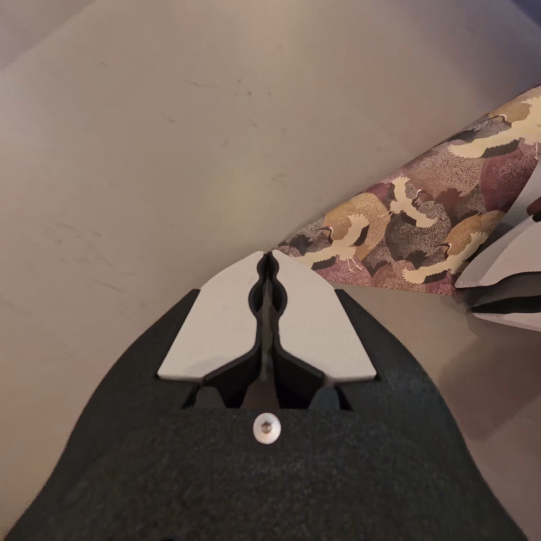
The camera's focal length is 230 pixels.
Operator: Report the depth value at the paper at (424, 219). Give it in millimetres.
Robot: 138mm
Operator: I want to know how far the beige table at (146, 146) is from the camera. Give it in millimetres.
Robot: 146mm
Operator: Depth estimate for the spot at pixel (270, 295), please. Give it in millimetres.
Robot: 145mm
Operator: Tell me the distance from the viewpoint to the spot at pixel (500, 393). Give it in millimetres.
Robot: 154mm
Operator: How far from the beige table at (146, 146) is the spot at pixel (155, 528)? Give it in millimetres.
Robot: 175mm
